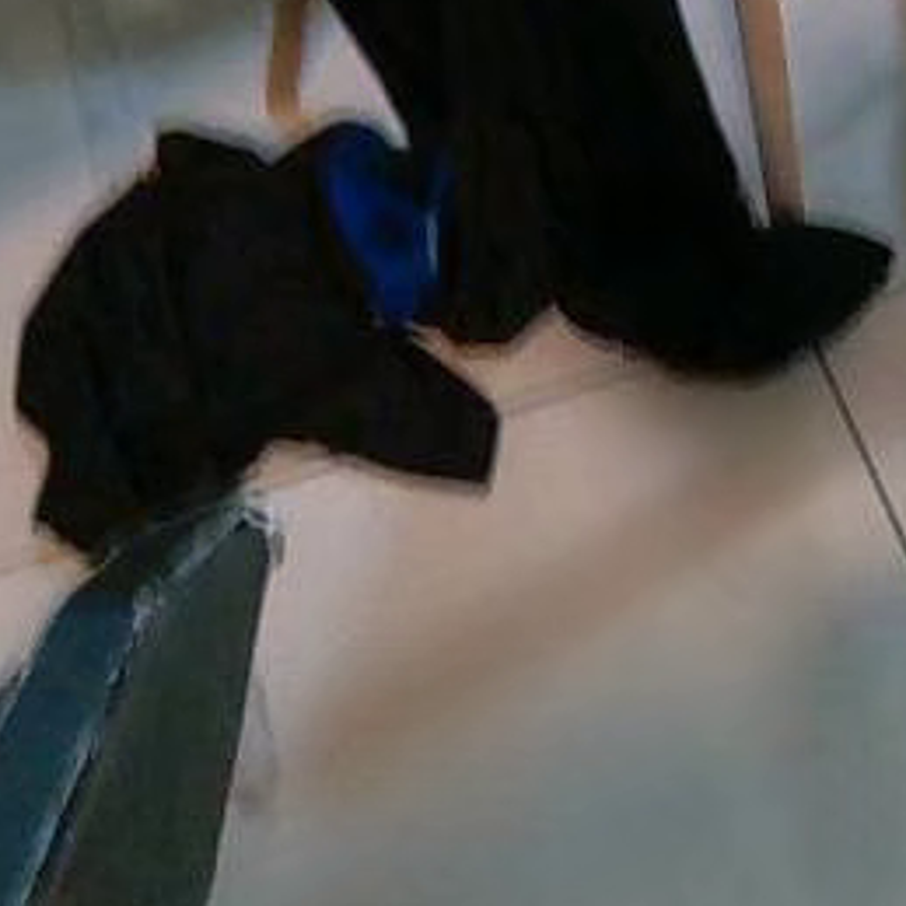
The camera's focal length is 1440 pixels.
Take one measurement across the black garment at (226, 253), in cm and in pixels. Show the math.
True size ~ 20.9 cm
Edges: (205, 138), (262, 447)
Apparent size = sqrt((262 - 205)**2 + (447 - 138)**2) = 314 px
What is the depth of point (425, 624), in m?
0.833
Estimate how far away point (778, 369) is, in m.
0.878
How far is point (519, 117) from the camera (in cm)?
78.7
